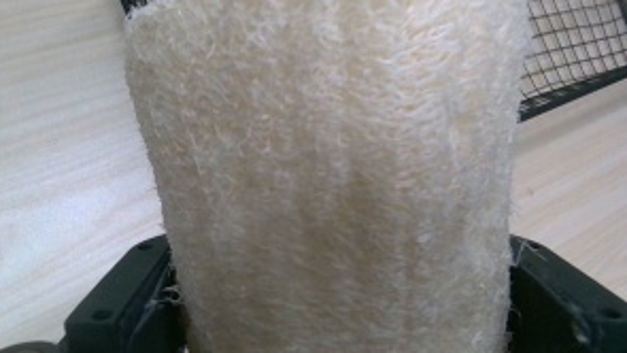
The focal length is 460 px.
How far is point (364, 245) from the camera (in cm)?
5.2
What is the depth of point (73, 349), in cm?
6.6
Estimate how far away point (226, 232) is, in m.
0.054
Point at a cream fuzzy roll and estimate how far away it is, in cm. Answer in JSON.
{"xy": [324, 88], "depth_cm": 4.6}
